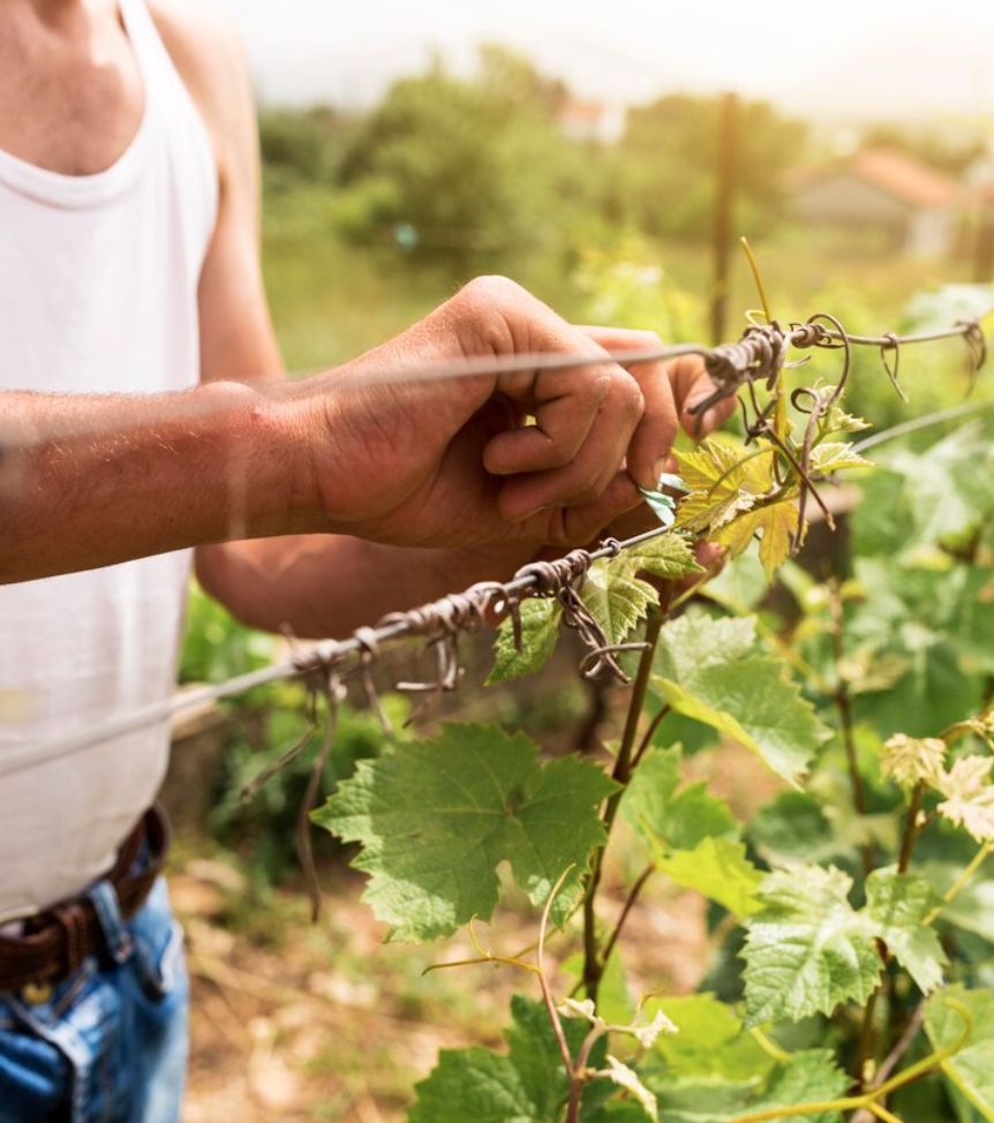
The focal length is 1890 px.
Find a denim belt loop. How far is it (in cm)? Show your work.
Location: (111, 920)
Edge pixels: (98, 881), (123, 962)
Apparent size = √((123 - 98)² + (962 - 881)²) = 85 px
Real size ≈ 5.1 cm
Distance = focal length · real size / apparent size = 1890 · 5.1 / 85 = 113.4 cm
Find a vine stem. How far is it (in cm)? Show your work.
Location: (615, 800)
Edge pixels: (587, 994), (653, 610)
Apparent size = √((653 - 587)² + (994 - 610)²) = 390 px
Real size ≈ 17.5 cm
Distance = focal length · real size / apparent size = 1890 · 17.5 / 390 = 84.8 cm
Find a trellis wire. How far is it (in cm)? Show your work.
Location: (272, 670)
Edge pixels: (0, 771), (669, 532)
Apparent size = √((669 - 0)² + (771 - 532)²) = 710 px
Real size ≈ 25.0 cm
Distance = focal length · real size / apparent size = 1890 · 25.0 / 710 = 66.5 cm
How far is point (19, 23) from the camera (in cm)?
96.8
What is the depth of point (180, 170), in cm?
104.3
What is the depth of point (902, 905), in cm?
85.9
